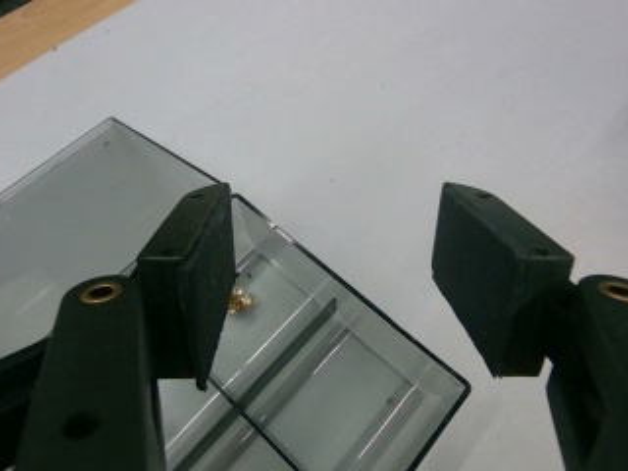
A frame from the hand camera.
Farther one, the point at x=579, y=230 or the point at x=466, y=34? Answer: The point at x=466, y=34 is the more distant one.
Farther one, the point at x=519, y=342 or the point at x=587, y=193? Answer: The point at x=587, y=193 is the more distant one.
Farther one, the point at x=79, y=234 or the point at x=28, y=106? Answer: The point at x=28, y=106 is the more distant one.
